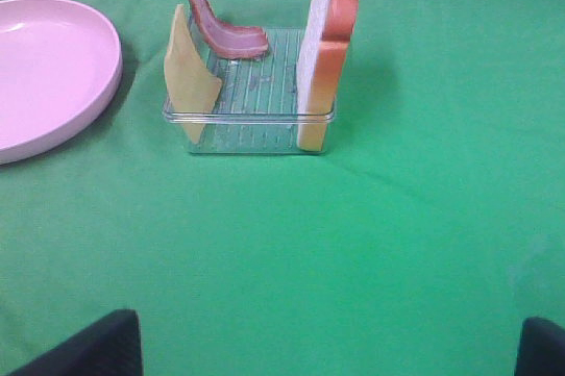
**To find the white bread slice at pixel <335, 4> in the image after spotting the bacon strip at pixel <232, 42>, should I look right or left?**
right

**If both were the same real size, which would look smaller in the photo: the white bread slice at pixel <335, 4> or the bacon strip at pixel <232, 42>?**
the bacon strip

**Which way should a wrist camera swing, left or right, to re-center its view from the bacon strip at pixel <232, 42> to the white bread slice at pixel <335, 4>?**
right

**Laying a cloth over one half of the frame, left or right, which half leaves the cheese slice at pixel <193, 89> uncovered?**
right

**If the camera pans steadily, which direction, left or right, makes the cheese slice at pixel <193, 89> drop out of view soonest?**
right

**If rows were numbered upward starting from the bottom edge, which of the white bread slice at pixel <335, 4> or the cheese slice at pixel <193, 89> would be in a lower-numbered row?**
the cheese slice

